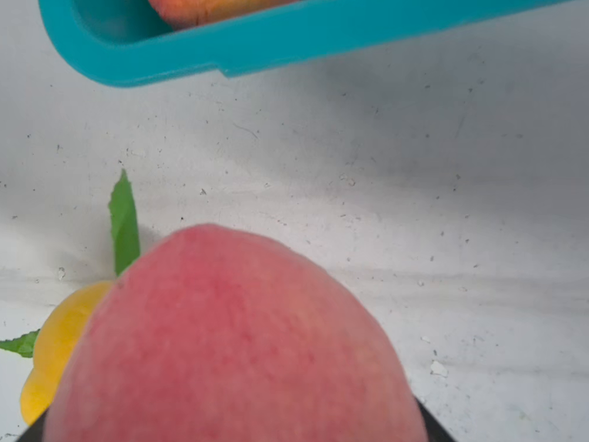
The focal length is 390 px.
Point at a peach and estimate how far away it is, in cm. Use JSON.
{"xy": [175, 404], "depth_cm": 6.2}
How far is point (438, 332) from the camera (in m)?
0.209
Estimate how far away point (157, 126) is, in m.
0.246
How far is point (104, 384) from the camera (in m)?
0.068
